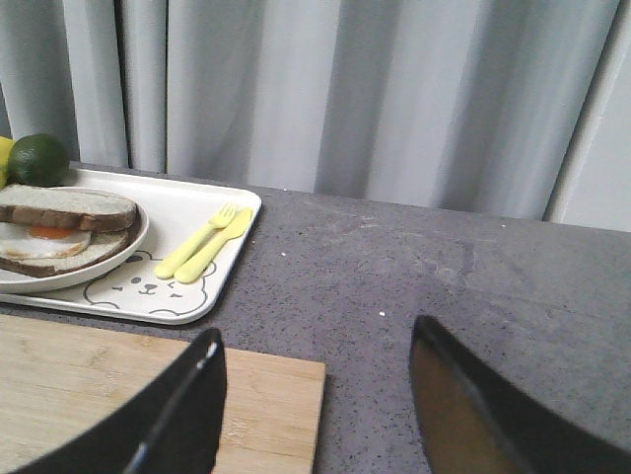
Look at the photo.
Q1. Depth of point (602, 164) from the viewer, in metres?
A1. 0.616 metres.

Q2. Taking depth into account, what's the distance between point (177, 439) and point (164, 230), in metres?
A2. 0.518 metres.

Q3. Judging from the image, how far is point (414, 103) from point (550, 248), in metres?
A3. 0.256 metres.

